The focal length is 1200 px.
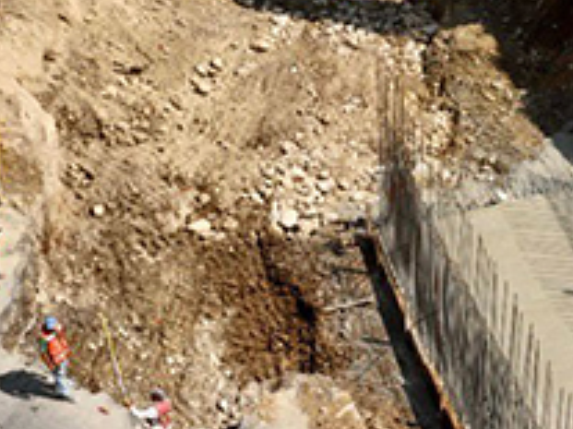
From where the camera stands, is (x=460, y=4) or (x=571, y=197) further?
(x=460, y=4)

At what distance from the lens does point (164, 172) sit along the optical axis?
85.2ft

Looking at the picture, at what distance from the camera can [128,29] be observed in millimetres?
29324

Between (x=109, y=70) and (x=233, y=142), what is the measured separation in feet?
11.2

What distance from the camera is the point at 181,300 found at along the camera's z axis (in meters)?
23.2

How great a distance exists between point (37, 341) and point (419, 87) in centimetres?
1196

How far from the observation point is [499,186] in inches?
987

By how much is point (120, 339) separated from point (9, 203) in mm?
3540

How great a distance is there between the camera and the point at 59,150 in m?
25.5

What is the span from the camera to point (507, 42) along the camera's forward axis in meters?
29.4

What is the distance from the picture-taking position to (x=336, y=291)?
23071mm

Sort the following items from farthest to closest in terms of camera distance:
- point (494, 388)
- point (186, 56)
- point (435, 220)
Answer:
point (186, 56) → point (435, 220) → point (494, 388)

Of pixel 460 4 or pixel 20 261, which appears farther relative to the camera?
pixel 460 4

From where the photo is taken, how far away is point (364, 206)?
2512 centimetres

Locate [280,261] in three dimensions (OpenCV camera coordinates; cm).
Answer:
(-8, 92, 2400)

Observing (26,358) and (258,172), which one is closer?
(26,358)

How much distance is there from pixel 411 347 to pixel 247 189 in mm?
6128

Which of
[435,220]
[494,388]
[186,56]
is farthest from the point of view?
[186,56]

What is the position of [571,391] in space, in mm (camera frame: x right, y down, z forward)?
(4835, 3020, 20098)

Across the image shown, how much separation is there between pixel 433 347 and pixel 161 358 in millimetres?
4756

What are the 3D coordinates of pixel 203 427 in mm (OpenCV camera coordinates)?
(-1320, 3478, 20129)

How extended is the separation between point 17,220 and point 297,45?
9886 mm

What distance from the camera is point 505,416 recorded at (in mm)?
18636
